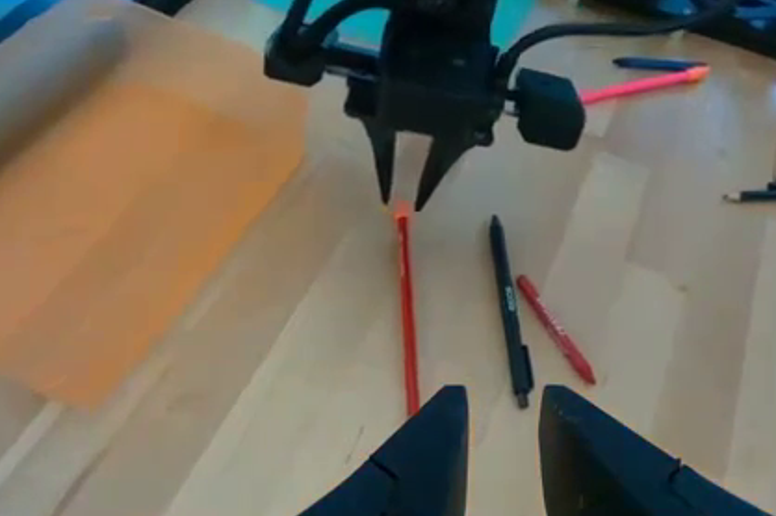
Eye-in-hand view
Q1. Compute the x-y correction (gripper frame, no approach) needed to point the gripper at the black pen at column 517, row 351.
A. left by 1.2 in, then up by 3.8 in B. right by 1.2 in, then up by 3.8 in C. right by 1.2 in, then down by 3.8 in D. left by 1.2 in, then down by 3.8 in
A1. C

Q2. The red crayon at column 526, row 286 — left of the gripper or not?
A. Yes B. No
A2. B

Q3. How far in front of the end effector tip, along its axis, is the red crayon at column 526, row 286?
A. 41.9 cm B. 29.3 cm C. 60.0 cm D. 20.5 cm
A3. B

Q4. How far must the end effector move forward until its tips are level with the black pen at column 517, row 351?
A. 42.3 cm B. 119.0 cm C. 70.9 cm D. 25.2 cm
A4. D

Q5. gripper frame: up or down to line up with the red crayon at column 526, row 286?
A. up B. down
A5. B

